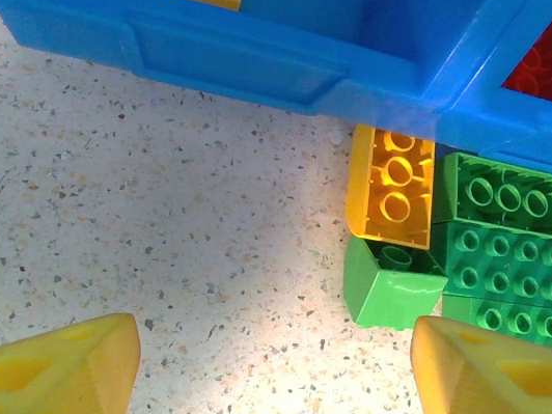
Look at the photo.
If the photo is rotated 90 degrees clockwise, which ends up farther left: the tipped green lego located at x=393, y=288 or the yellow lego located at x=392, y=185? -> The tipped green lego.
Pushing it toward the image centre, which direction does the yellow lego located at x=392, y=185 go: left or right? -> Left.
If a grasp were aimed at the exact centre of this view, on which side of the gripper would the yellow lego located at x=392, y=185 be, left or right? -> Right.
